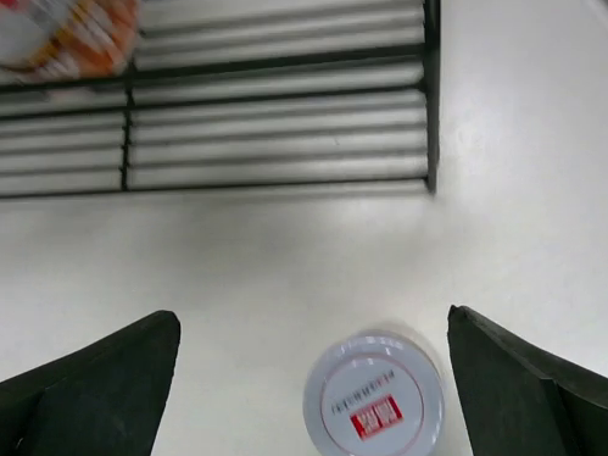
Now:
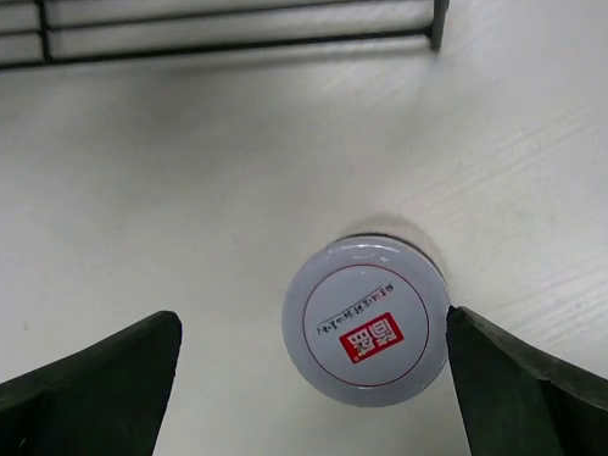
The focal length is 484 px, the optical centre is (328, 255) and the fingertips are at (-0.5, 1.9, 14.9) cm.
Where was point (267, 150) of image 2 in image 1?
[294, 265]
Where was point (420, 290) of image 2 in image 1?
[418, 379]
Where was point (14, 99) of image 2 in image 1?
[91, 217]
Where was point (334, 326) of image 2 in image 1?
[346, 406]
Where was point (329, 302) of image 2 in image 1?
[342, 386]
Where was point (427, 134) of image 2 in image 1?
[425, 257]
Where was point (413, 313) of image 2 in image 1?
[411, 398]
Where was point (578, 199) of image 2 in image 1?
[555, 314]
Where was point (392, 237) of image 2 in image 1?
[396, 336]
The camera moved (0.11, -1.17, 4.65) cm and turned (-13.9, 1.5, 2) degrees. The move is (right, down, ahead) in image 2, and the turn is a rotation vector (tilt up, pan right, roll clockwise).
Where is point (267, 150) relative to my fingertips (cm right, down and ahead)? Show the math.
In image 1: (294, 265)
Lens distortion: small
With the camera's turn undone = (294, 265) rotated by (13.9, -1.5, -2) degrees = (278, 147)
Disparity in x = 278 - 267 = 11 px
Pixels from centre = 278 - 328 = -50 px
Depth = (focal length × move right - pixels from centre × move ahead) / disparity = (484 × 0.11 - (-50) × 4.65) / 11 = (53.24 - (-232.5)) / 11 = 285.74 / 11 = 26.0 cm
Right of the camera = (x - centre x) × depth / focal length = (267 - 328) × 26.0 / 484 = -3.3 cm
Down from the camera = (y - centre y) × depth / focal length = (150 - 255) × 26.0 / 484 = -5.6 cm
Offset = (right, down, depth) - fingertips = (-3.3, -5.6, 26.0) - (-0.5, 1.9, 14.9) = (-2.8, -7.5, 11.1) cm
Would closing now pinch that exact spot? no
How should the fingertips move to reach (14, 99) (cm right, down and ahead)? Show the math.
In image 1: (91, 217)
Lens distortion: small
With the camera's turn undone = (91, 217) rotated by (13.9, -1.5, -2) degrees = (60, 102)
Disparity in x = 60 - 14 = 46 px
Pixels from centre = 60 - 328 = -268 px
Depth = (focal length × move right - pixels from centre × move ahead) / disparity = (484 × 0.11 - (-268) × 4.65) / 46 = (53.24 - (-1246.2)) / 46 = 1299.44 / 46 = 28.2 cm
Right of the camera ≈ -18.6 cm
Down from the camera ≈ -9.3 cm
Offset = (right, down, depth) - fingertips = (-18.6, -9.3, 28.2) - (-0.5, 1.9, 14.9) = (-18.1, -11.2, 13.3) cm
Would closing now pinch that exact spot? no
